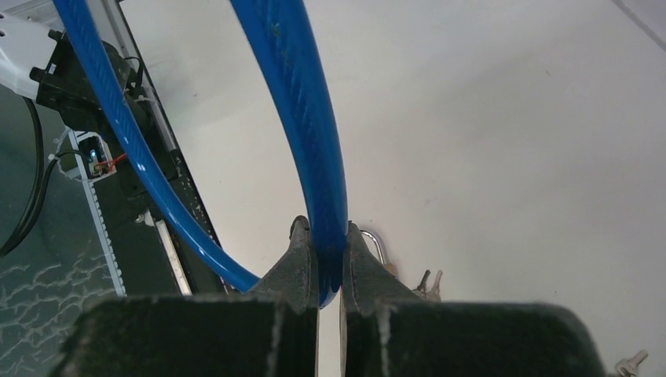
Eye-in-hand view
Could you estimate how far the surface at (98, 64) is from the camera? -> 15.1 cm
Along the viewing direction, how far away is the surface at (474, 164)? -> 45.3 cm
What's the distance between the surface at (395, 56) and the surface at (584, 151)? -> 29.5 cm
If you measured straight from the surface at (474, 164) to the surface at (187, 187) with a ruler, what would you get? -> 38.5 cm
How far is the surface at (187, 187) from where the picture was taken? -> 44.9 cm
